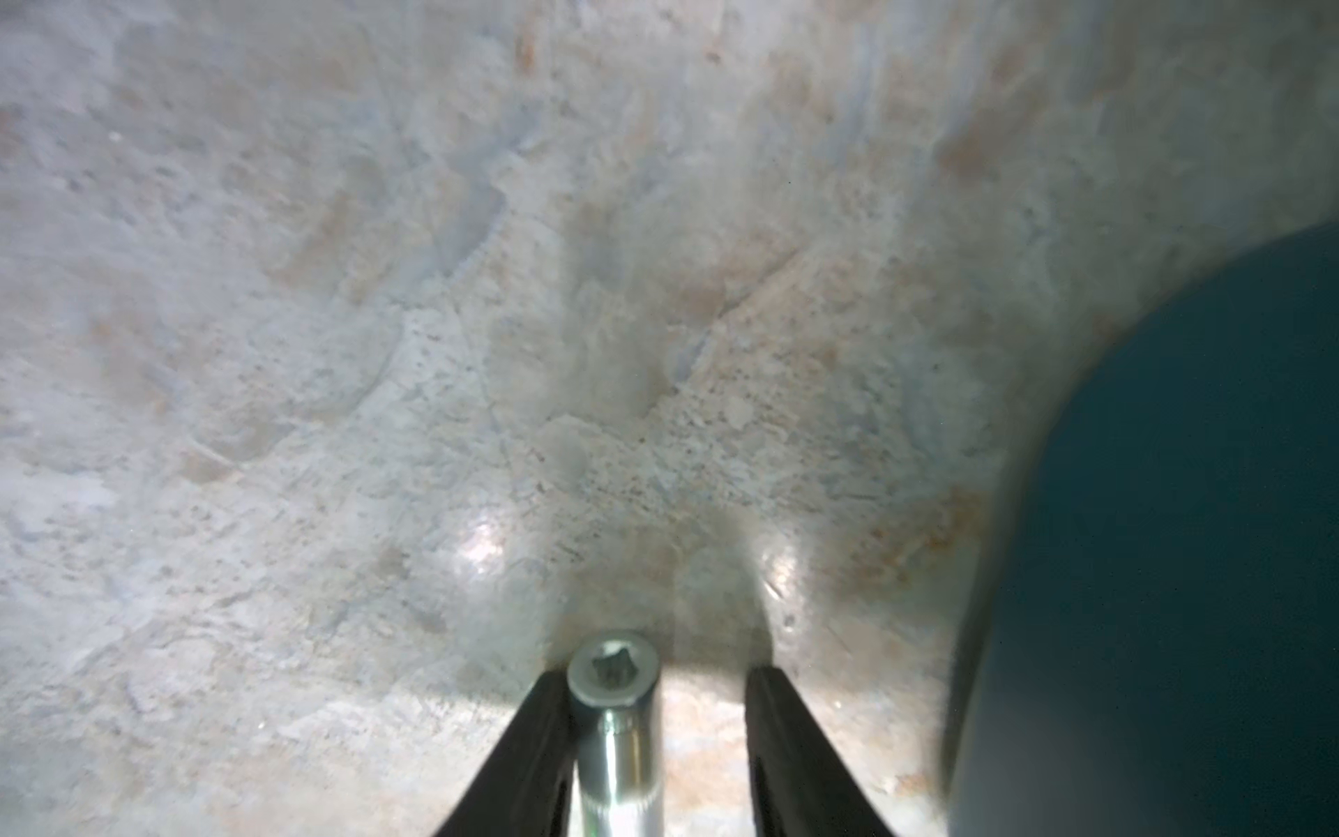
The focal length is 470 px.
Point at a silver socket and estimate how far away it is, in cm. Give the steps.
Position in the image: (616, 664)
Edge pixels: (576, 736), (661, 733)
Size in the image = sqrt((661 - 576)**2 + (736 - 733)**2) = 85 px
Actual size ~ 1.6 cm
Depth = focal length * actual size / size in the image = 470 * 1.6 / 85 = 8.8 cm
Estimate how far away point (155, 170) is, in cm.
6.7
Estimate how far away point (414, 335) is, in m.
0.075
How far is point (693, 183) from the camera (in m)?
0.069
